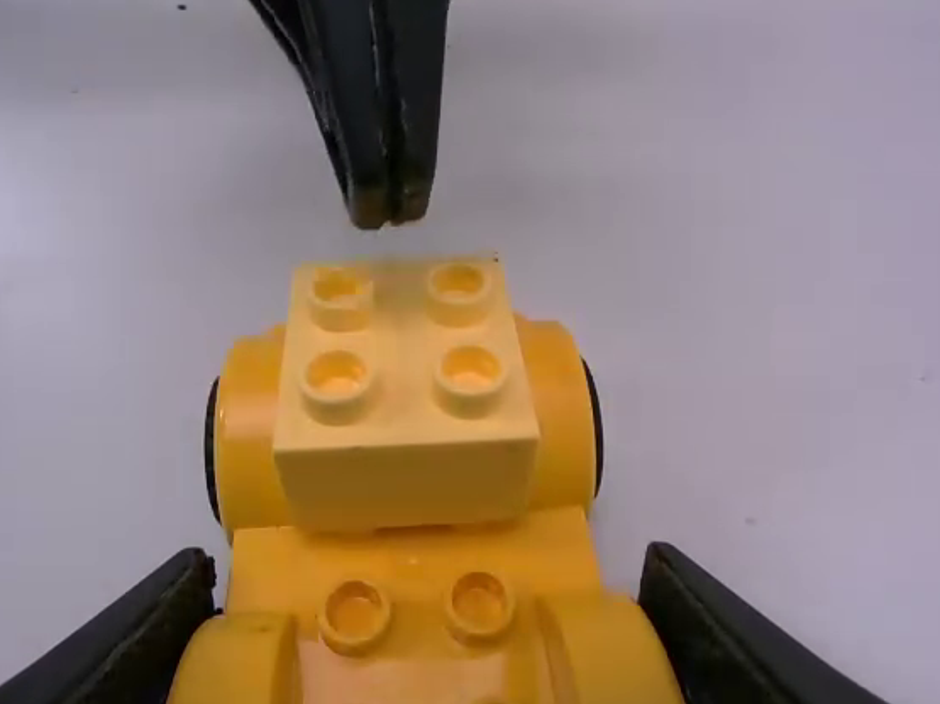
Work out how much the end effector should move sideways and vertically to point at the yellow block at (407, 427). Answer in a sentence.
Move 0.3 centimeters left and 2.9 centimeters up.
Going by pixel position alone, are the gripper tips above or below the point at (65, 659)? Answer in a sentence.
In the shot, the gripper tips are above the point at (65, 659).
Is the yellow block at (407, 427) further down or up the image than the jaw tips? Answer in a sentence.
In the image, the yellow block at (407, 427) appears further up.
